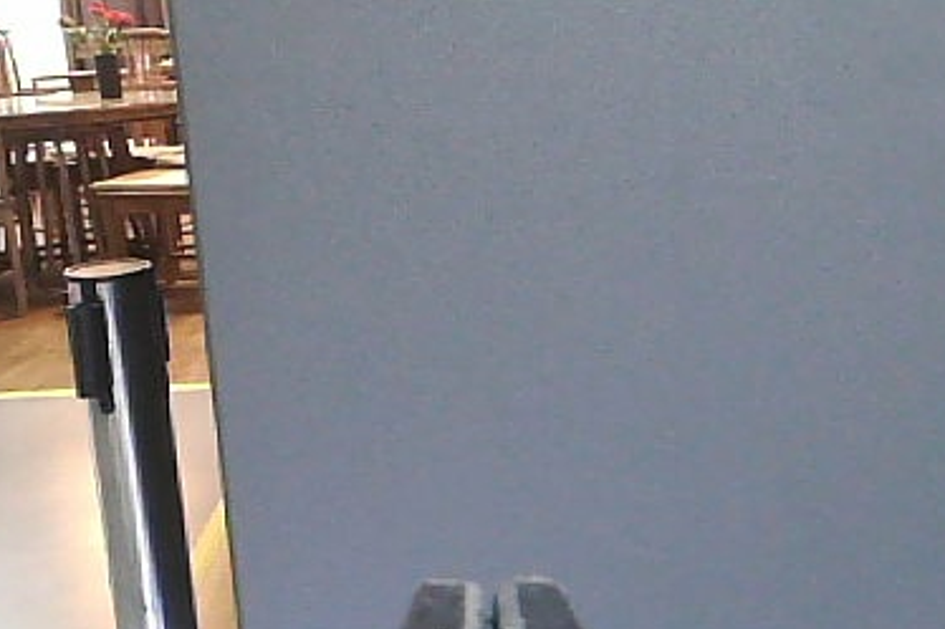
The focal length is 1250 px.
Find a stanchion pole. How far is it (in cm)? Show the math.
Location: (114, 301)
Opposite edges: (112, 582), (187, 571)
Size in pixels = √((187 - 112)² + (582 - 571)²) = 76 px
Real size ≈ 5.5 cm
Depth = focal length · real size / size in pixels = 1250 · 5.5 / 76 = 90.5 cm
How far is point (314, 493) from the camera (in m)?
0.549
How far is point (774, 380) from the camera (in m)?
0.542
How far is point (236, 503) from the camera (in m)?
0.551
